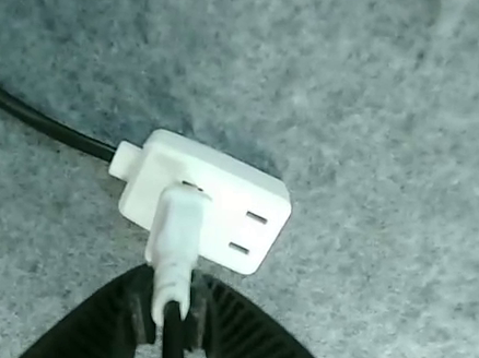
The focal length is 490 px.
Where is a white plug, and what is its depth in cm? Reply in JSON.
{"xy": [177, 230], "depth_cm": 12.1}
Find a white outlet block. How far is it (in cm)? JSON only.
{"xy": [224, 209], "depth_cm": 13.5}
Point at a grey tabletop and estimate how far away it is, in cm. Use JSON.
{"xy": [415, 127], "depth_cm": 14.0}
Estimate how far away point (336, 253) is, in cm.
16.0
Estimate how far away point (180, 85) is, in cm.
13.3
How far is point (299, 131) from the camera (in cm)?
13.9
